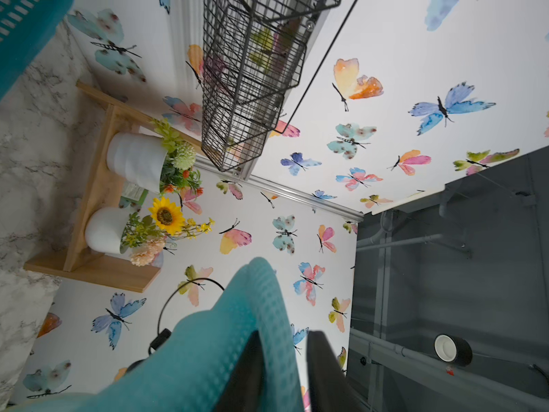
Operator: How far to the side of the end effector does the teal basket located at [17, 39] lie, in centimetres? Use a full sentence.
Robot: Measured sideways from the fingers, the position of the teal basket is 27.2 cm left.
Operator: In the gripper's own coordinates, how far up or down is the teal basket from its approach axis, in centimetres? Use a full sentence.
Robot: The vertical component of the teal basket's offset from the gripper axis, in the wrist image, is 12.7 cm up.
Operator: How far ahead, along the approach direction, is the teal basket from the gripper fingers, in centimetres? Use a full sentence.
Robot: Along where the gripper points, the separation between its tips and the teal basket is 21.9 cm.
